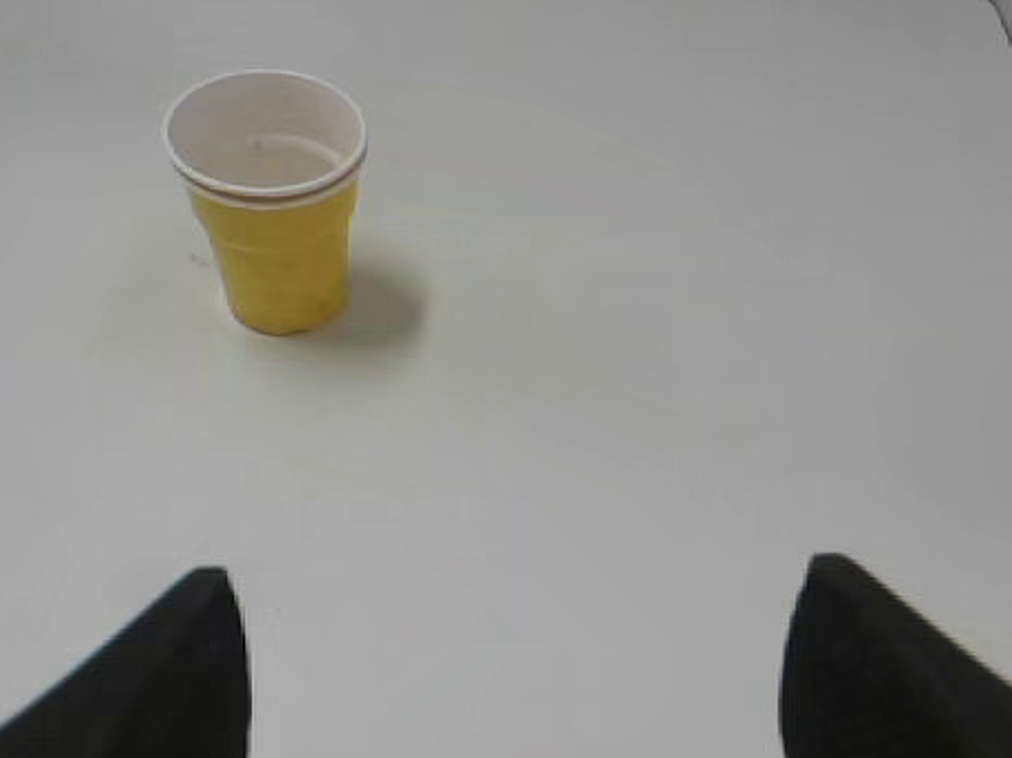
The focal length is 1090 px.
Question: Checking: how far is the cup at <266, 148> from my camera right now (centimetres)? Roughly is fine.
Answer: about 42 cm

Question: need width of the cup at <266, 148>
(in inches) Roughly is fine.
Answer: about 2 in

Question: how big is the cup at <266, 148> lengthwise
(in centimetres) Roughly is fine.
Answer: about 9 cm

